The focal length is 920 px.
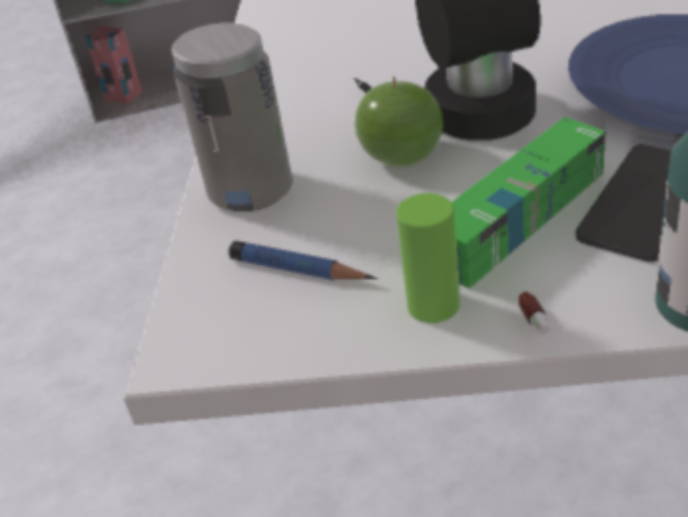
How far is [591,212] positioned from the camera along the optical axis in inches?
27.93

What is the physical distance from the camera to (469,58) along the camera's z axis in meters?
0.784

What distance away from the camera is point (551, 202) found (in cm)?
71.1

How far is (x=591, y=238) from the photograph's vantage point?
0.685 meters

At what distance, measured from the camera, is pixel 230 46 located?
27.82 inches

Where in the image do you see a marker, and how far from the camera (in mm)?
(294, 262), 702 mm

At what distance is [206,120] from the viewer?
28.46 inches

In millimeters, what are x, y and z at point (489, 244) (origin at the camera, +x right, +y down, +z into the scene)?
(106, -10, 667)

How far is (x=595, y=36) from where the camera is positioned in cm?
92.0

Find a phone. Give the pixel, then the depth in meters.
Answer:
[631,206], 0.709 meters

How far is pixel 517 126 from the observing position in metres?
0.816

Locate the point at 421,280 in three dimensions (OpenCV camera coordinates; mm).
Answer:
(53, 15, 625)

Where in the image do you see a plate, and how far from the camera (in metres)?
(681, 62), 0.884 metres
